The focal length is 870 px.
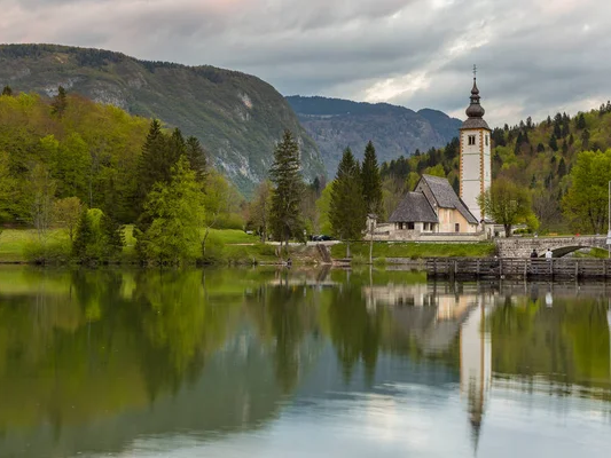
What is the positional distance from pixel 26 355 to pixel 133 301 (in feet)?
61.0

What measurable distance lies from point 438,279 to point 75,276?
28.8 metres

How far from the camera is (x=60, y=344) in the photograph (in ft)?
97.5

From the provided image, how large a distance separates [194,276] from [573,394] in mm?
51457

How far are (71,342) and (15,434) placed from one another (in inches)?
487

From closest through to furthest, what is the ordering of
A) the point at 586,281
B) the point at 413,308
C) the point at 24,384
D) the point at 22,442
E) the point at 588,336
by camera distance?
the point at 22,442 → the point at 24,384 → the point at 588,336 → the point at 413,308 → the point at 586,281

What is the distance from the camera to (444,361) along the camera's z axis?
1082 inches

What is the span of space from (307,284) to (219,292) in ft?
35.6

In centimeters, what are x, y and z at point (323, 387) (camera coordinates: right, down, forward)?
(49, 421, 2321)

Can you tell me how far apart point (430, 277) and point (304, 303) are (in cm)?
2560

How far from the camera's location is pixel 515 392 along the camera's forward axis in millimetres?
22556

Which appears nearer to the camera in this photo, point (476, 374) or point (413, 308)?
point (476, 374)

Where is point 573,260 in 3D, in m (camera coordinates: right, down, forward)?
(20.84, 2.45, 68.03)

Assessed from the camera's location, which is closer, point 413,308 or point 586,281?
point 413,308

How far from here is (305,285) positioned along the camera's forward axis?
61.5 meters

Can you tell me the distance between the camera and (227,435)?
59.6ft

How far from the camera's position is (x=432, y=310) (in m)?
43.8

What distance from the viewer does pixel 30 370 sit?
24.6m

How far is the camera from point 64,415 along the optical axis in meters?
19.4

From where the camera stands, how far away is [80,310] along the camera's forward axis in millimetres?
40609

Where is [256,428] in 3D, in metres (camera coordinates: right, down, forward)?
(-1.06, 4.30, 18.78)

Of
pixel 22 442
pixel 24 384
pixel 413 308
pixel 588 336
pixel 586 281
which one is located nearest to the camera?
pixel 22 442

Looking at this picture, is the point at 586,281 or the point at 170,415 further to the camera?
the point at 586,281
